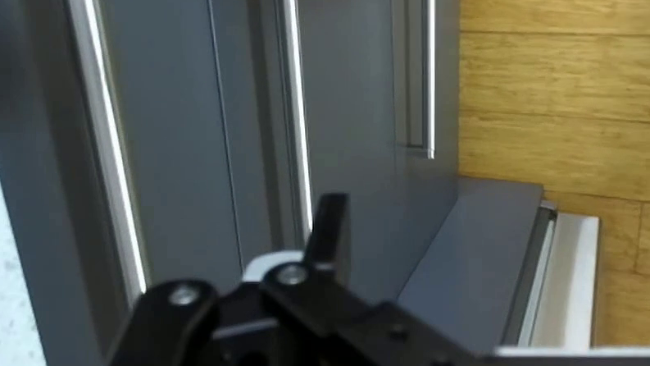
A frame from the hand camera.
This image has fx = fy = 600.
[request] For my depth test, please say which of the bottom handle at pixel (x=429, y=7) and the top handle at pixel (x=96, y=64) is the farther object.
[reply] the bottom handle
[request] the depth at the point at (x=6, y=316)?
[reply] around 24.7 cm
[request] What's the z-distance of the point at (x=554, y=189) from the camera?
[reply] around 104.8 cm
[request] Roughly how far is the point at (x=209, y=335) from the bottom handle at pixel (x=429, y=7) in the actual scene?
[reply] around 58.9 cm
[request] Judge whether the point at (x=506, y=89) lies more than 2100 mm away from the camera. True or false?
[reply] false
